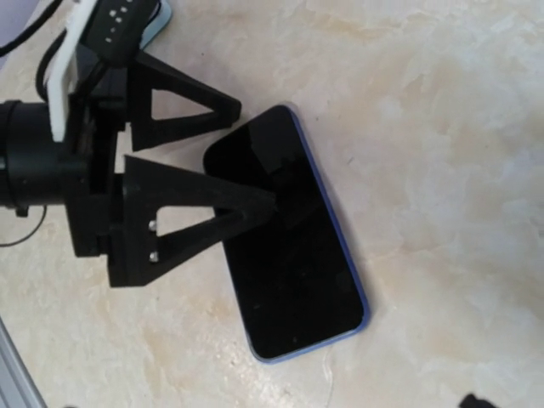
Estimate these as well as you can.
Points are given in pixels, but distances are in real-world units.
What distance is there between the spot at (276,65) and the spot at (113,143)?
12.7 cm
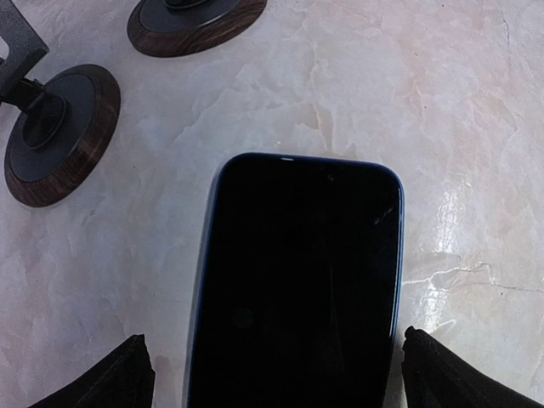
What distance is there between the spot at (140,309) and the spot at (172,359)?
2.5 cm
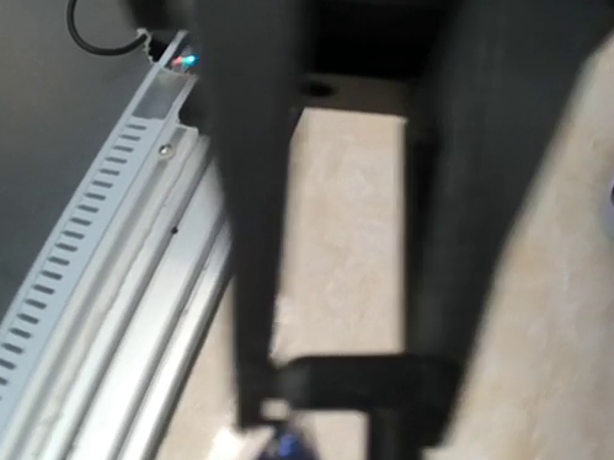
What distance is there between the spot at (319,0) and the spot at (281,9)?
1.7 cm
